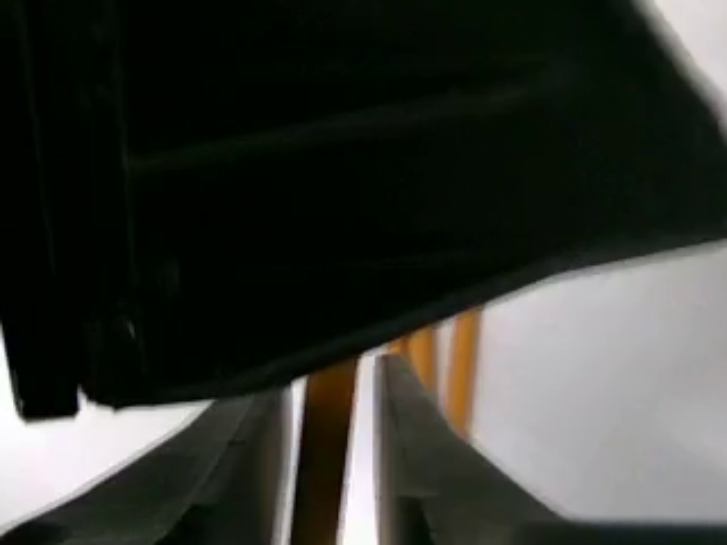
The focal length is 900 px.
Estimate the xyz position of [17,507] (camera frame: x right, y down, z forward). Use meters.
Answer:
(-0.128, 0.087, 0.330)

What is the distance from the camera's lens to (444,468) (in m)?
0.094

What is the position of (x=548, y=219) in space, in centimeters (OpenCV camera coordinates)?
(2.0, -0.6, 9.8)

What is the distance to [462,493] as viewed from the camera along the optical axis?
0.086 meters

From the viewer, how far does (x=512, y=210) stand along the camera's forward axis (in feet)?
0.313

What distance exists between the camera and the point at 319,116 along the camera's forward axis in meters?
0.081

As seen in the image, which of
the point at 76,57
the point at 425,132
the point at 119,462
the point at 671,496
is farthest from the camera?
the point at 119,462

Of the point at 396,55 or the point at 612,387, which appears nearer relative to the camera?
the point at 396,55

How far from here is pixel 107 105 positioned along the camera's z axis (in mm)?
65

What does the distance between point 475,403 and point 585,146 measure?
0.173m

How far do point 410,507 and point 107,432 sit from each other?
0.833ft

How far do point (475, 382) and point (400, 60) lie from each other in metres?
0.188

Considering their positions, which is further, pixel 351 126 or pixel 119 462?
pixel 119 462

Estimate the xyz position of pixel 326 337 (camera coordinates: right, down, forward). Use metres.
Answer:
(-0.004, 0.006, 0.086)

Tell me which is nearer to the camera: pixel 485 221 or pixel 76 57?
pixel 76 57

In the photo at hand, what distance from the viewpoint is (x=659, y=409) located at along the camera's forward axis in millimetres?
240

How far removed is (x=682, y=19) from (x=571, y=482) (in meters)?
0.132

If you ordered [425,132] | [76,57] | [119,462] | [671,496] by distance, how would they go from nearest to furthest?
1. [76,57]
2. [425,132]
3. [671,496]
4. [119,462]

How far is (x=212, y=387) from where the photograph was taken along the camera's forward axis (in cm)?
8.0

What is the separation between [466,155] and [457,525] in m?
0.036

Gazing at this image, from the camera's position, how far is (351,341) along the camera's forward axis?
0.087 m

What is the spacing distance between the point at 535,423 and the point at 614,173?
0.164 m

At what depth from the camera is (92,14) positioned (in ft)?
0.203
